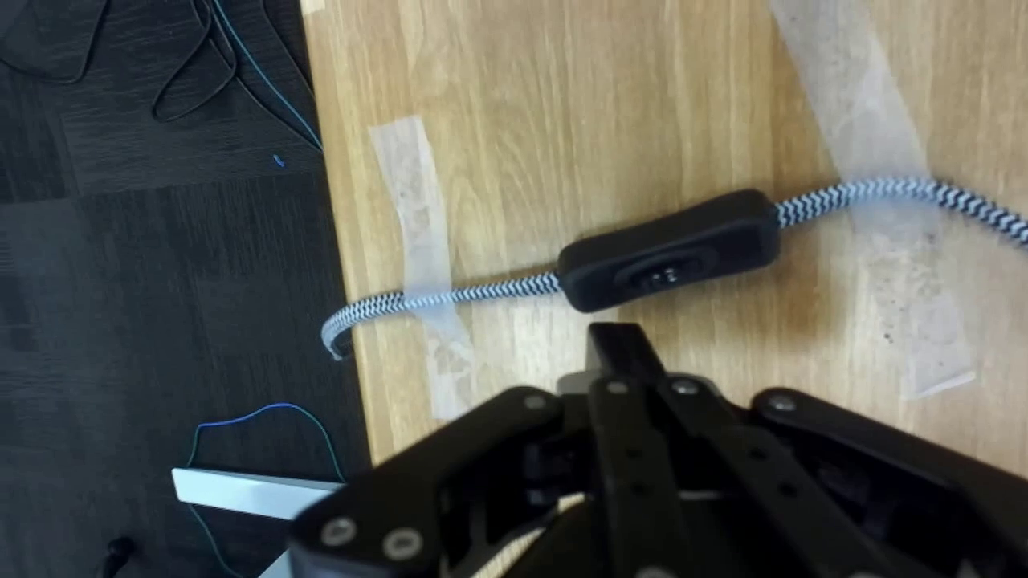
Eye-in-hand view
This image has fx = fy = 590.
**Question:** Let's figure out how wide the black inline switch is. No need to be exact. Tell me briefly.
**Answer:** The true width of the black inline switch is 2 centimeters.

